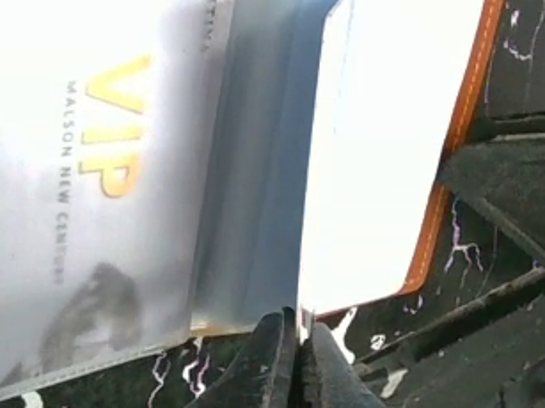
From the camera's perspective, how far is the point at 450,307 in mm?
265

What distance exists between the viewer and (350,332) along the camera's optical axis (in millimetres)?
233

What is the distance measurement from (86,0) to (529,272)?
21.8 centimetres

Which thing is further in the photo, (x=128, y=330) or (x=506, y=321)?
(x=506, y=321)

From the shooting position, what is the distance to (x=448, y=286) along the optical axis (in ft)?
0.846

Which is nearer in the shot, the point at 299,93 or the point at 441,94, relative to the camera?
the point at 299,93

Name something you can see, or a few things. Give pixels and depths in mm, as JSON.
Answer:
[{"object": "pale card", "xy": [384, 114], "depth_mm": 181}]

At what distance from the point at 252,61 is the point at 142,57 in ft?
0.077

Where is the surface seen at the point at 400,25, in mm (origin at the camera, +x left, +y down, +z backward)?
(-29, -40, -174)

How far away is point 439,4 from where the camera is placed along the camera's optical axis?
18.0cm

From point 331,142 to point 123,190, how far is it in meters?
0.048

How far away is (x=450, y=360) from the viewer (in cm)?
28.7

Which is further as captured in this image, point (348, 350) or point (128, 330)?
point (348, 350)

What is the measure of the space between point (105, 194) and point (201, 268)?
3.1 centimetres

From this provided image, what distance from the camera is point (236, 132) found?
0.155 metres

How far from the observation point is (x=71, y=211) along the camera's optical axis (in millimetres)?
140

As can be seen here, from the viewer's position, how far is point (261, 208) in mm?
161

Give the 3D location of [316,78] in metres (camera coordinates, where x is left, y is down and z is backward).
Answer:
(-0.009, -0.024, -0.153)
